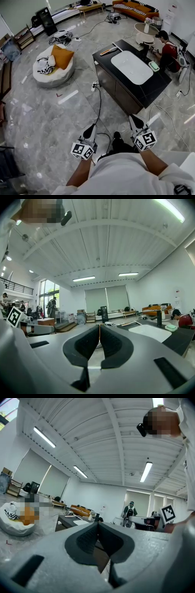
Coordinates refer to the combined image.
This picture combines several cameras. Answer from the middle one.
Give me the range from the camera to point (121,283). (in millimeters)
4538
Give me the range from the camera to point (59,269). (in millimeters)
2315
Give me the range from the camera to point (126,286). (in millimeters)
4556
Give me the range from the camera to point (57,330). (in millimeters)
2292
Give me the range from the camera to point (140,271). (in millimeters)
3099
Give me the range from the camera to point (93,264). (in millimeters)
2391
